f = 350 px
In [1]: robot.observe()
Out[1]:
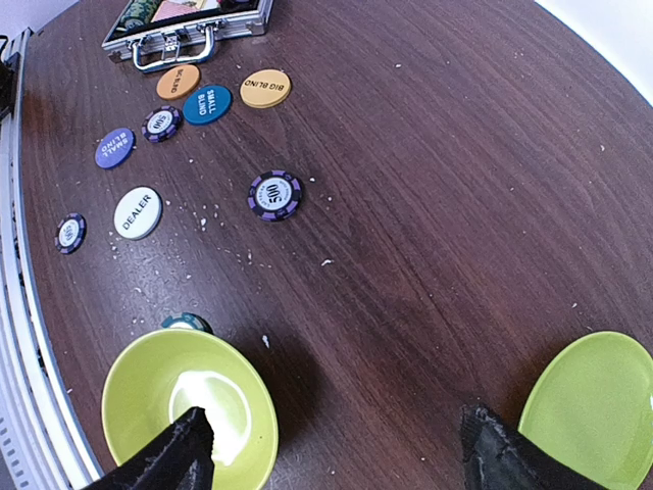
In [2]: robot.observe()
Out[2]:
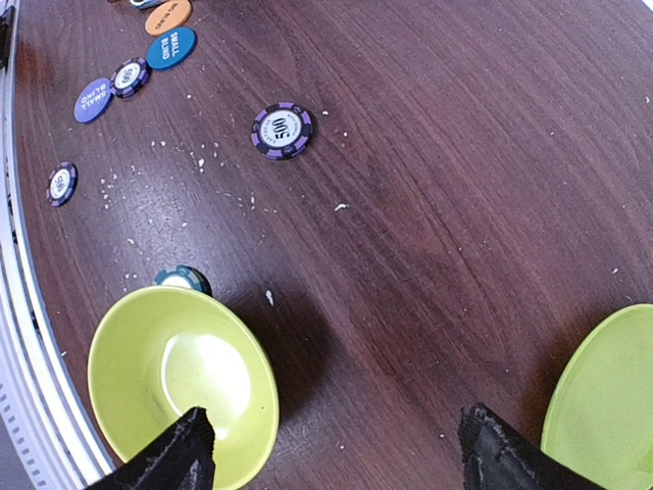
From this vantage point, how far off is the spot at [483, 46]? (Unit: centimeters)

Approximately 22.0 cm.

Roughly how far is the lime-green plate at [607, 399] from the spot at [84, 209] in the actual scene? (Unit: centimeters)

About 41.0 cm apart.

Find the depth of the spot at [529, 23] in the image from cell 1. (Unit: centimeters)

Estimated at 32.8 cm.

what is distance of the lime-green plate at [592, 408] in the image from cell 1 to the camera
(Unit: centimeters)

Depth: 18.8 cm.

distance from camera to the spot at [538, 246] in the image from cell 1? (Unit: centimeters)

Looks like 23.7 cm.

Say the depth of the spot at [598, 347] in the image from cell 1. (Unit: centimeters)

About 19.6 cm from the camera.

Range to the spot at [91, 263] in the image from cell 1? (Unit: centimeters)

It's roughly 25.1 cm from the lens.

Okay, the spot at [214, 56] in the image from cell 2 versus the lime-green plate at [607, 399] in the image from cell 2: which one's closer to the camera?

The lime-green plate at [607, 399] in the image from cell 2 is closer.

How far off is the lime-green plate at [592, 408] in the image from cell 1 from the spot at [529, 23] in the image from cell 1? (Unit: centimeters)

~43.0 cm

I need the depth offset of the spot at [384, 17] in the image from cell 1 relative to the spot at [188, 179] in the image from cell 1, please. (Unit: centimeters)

About 6.0 cm further away.

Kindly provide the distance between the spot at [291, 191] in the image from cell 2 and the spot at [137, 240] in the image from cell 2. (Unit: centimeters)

I'd say 11.6 cm.

